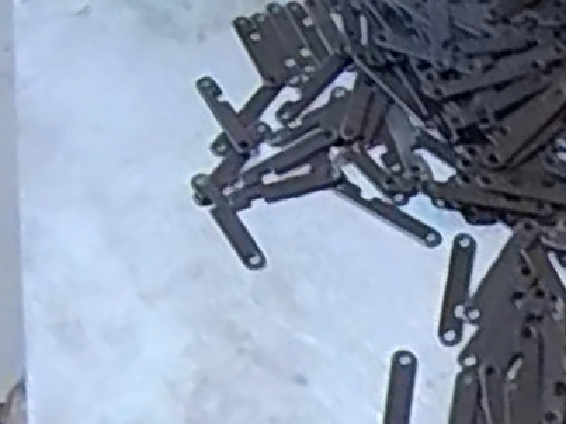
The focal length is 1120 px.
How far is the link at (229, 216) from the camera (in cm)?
43.4
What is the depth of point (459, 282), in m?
0.410
